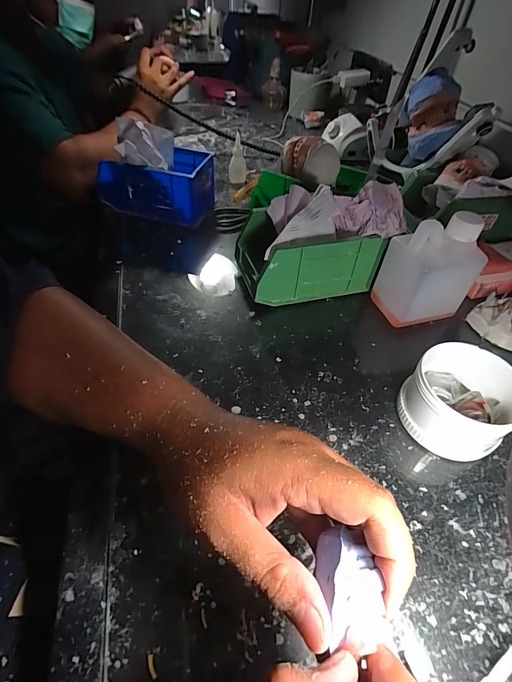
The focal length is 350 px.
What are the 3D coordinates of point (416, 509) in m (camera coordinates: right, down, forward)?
(0.134, 0.140, 0.296)

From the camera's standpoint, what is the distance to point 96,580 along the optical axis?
9.95 inches

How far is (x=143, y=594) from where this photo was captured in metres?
0.249

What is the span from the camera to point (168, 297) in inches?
18.05

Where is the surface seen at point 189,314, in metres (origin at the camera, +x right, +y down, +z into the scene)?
(-0.083, -0.033, 0.441)

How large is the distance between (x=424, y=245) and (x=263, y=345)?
0.676 ft

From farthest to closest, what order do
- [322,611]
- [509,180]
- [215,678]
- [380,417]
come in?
1. [509,180]
2. [380,417]
3. [215,678]
4. [322,611]

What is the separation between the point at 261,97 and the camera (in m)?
1.086

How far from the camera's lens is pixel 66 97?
0.831m

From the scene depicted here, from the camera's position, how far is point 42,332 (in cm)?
29.0

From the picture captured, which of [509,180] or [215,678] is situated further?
[509,180]

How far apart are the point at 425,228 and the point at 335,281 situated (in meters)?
0.123

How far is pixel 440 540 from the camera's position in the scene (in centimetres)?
28.1

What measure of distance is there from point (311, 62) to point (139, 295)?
84.4 cm

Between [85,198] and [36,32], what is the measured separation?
0.343 metres

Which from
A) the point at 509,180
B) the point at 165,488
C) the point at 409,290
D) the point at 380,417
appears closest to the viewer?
the point at 165,488

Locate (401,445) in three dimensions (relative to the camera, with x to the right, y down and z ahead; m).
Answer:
(0.137, 0.099, 0.334)

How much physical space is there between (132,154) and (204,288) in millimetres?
625

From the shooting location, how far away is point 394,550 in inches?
6.37

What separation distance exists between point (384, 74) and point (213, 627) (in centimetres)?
103.1

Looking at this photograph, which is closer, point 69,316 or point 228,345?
point 69,316

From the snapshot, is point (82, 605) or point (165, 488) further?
point (165, 488)

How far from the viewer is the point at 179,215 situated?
56.3 cm
